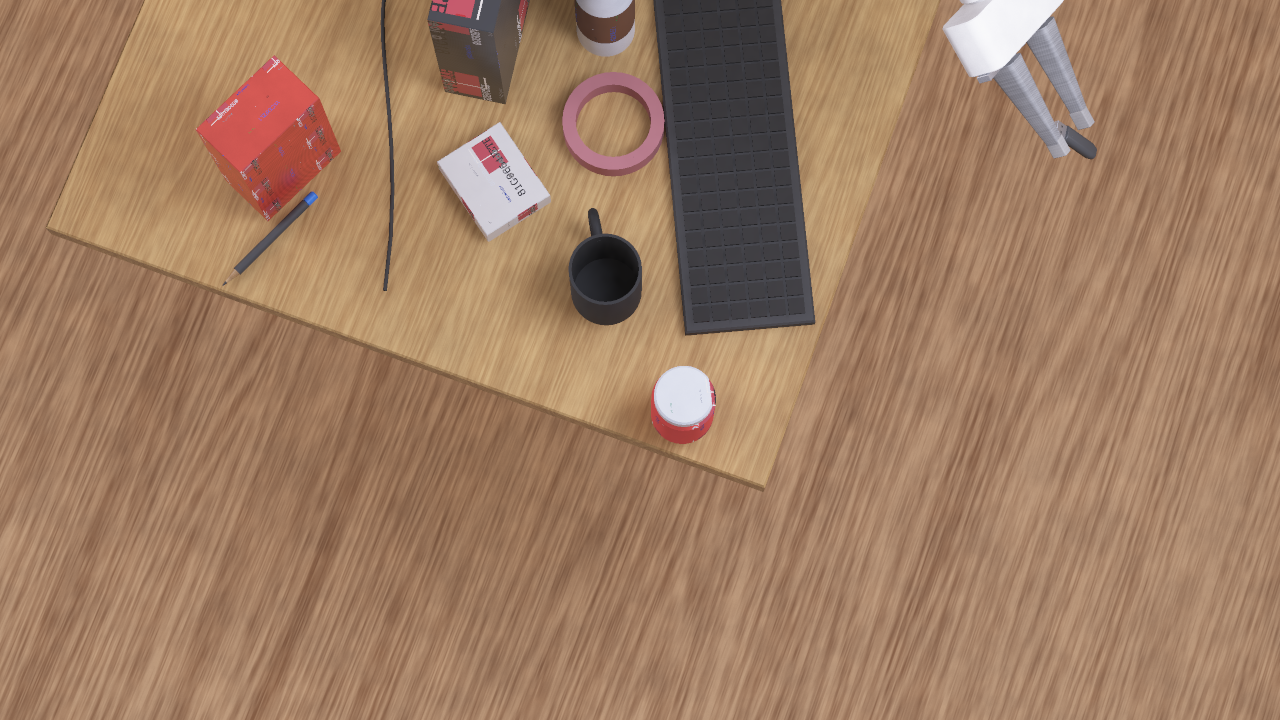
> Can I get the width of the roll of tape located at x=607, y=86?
10 centimeters
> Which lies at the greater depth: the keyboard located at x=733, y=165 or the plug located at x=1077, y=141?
The keyboard
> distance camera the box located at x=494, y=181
241 centimeters
